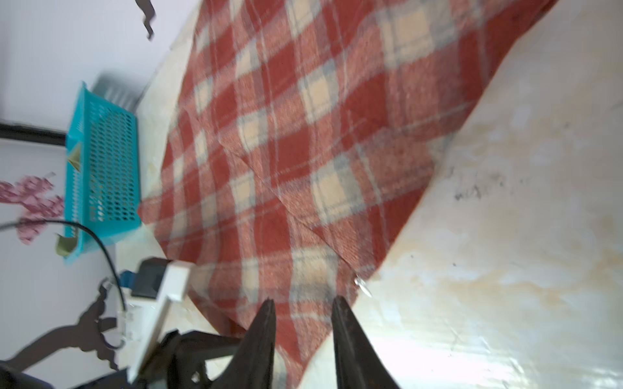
the cloth at <286, 151>–the turquoise basket at <108, 161> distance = 48.9 centimetres
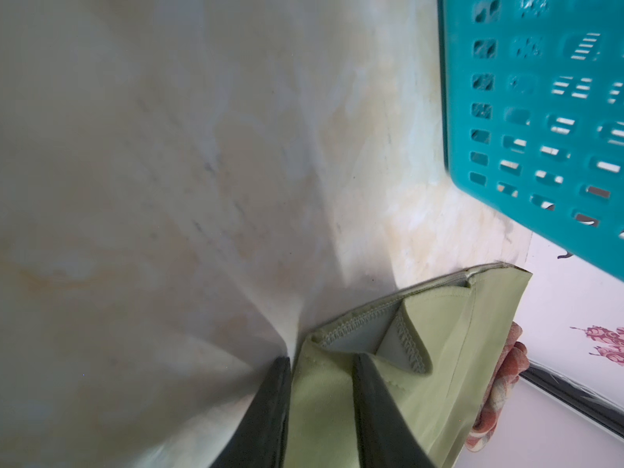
the turquoise plastic basket at <569, 122>–the spot at pixel <411, 128> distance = 5.0 centimetres
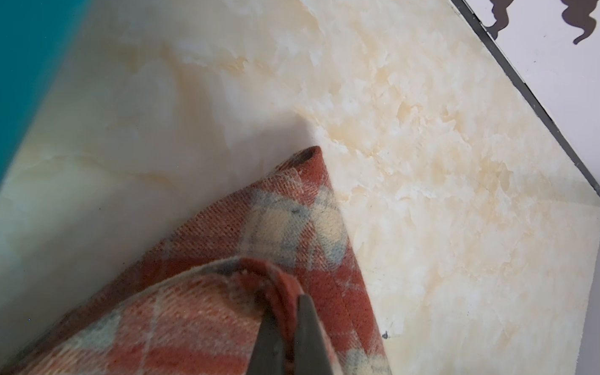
the spot at pixel <483, 104>–the spot at pixel <470, 29> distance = 7.5 centimetres
